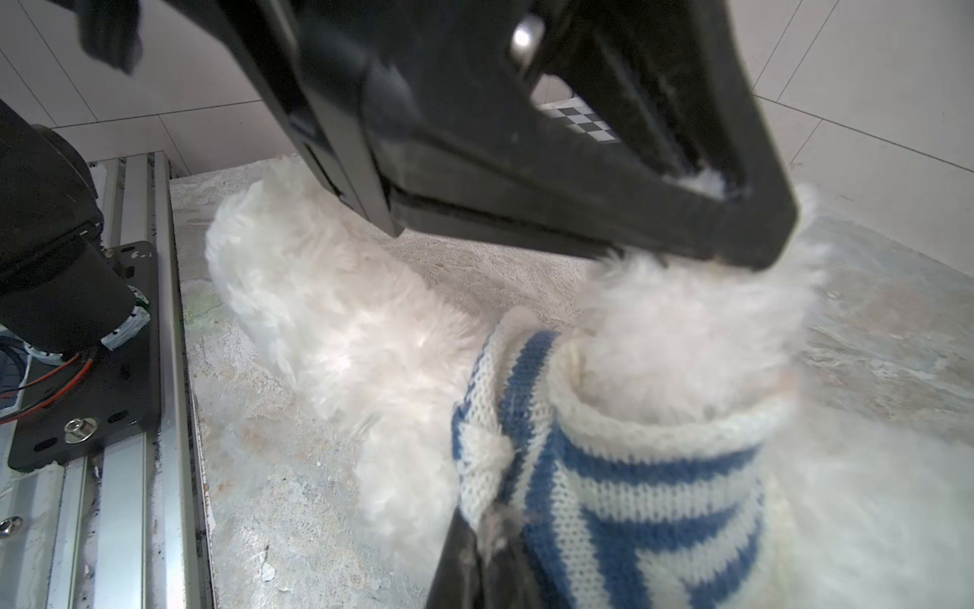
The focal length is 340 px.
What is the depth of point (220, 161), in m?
0.490
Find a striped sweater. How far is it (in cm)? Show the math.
Pixel: (647, 506)
Edges: (453, 457), (759, 459)
Apparent size = √((759 − 453)² + (459 − 457)²) = 306 px
Actual size ≈ 6.4 cm
Depth = focal length × actual size / apparent size = 340 × 6.4 / 306 = 7.1 cm
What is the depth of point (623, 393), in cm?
6.7
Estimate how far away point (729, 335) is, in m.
0.066
